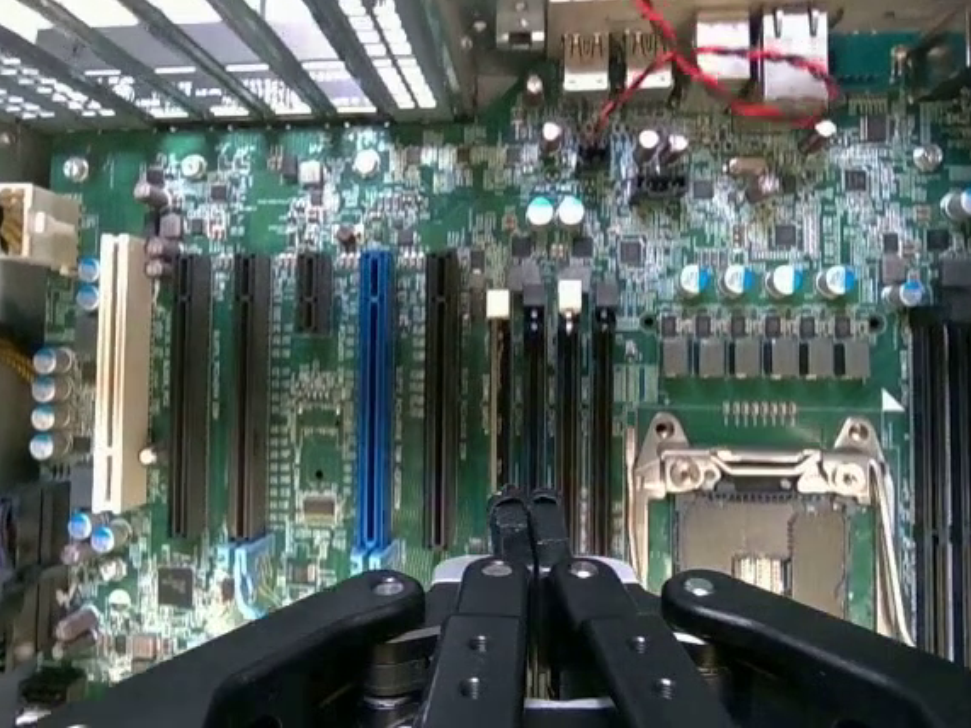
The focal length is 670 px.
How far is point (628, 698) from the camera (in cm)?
7.2
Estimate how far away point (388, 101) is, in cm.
19.5
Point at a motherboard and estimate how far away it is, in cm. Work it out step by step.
Position in the image: (327, 335)
Edge pixels: (36, 382), (945, 336)
Span in the image = sqrt((945 - 36)**2 + (382 - 336)**2) = 910 px
Actual span ~ 27.9 cm
Depth = focal length * actual span / span in the image = 670 * 27.9 / 910 = 20.5 cm
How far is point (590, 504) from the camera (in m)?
0.20
